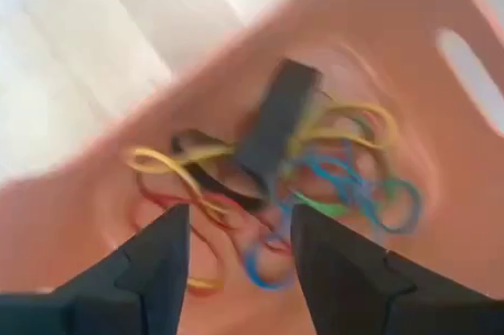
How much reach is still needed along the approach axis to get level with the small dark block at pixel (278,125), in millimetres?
67 millimetres.
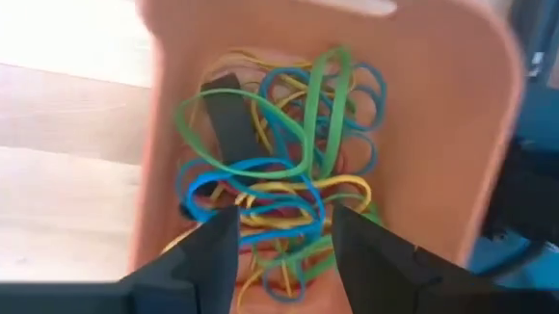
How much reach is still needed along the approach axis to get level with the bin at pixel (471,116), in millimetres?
38 millimetres.
